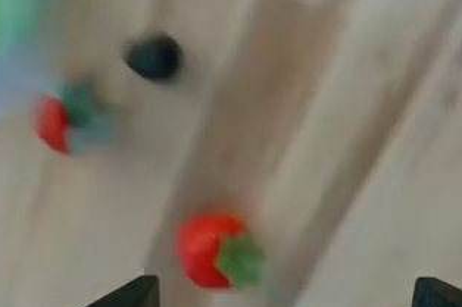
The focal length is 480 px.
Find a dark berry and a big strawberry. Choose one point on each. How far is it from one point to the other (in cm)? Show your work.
Dark berry: at (153, 58), depth ≈ 21.7 cm
Big strawberry: at (218, 250), depth ≈ 22.8 cm
Offset across the image ≈ 9.3 cm
Depth offset = 22.8 - 21.7 = 1.1 cm
Total distance = sqrt(offset across the image^2 + depth offset^2) = sqrt(9.3^2 + 1.1^2) = 9.4 cm
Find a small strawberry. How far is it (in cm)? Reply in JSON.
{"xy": [68, 118], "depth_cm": 22.5}
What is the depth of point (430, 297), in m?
0.10
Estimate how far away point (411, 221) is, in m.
0.25
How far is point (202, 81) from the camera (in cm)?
23.7
